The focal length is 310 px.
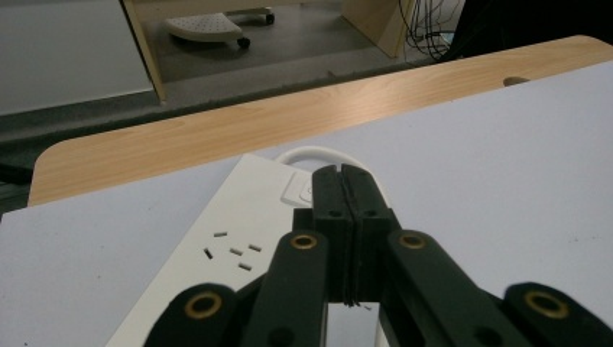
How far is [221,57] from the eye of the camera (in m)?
1.610

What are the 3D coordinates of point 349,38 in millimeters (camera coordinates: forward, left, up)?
(1816, -245, 786)

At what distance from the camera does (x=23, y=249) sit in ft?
0.668

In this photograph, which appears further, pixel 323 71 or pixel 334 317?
pixel 323 71

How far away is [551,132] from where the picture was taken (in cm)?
31.8

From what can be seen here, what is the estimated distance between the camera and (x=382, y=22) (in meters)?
1.667

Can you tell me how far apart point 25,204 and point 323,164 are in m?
1.140

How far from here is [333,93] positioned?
379 mm

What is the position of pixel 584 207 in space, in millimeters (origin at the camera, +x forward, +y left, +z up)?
(254, -227, -27)

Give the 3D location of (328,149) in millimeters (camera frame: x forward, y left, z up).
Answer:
(266, -19, 20)

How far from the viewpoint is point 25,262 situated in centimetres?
19.8

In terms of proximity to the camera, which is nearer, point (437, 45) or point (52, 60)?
point (52, 60)

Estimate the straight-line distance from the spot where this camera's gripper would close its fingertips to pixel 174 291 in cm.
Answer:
11.1

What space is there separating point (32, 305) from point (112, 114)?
4.192 ft

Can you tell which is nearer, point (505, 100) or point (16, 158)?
point (505, 100)

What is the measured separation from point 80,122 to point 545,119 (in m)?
1.450

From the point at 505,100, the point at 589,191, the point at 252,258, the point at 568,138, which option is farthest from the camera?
the point at 505,100

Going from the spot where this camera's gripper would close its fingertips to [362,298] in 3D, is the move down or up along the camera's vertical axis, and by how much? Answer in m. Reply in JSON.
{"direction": "down", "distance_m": 0.025}

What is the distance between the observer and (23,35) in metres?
1.018

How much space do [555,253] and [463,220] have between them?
65 mm

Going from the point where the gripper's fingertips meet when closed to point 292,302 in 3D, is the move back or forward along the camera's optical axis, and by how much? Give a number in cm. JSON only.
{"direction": "back", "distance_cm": 5.9}

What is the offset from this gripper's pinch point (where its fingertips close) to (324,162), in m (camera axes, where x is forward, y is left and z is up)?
(0.158, -0.006, 0.017)

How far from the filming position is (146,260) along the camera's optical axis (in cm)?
20.3

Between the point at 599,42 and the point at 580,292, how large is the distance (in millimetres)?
519

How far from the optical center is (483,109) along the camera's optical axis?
1.108 ft

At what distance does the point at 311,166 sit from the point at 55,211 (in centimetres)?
19.2

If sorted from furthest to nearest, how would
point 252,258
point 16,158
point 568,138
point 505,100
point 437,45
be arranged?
point 437,45 > point 16,158 > point 505,100 > point 568,138 > point 252,258
